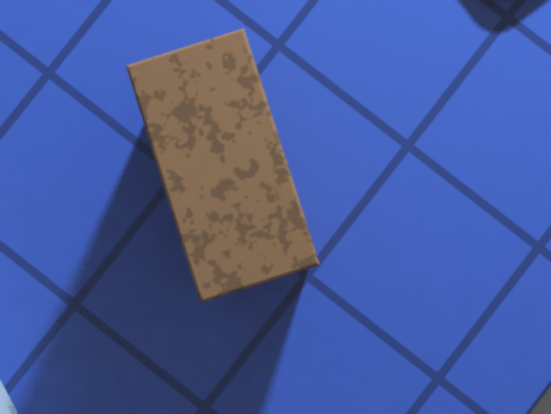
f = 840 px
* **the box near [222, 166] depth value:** 231 mm
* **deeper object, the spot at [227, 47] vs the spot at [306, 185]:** the spot at [306, 185]
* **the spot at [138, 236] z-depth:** 287 mm
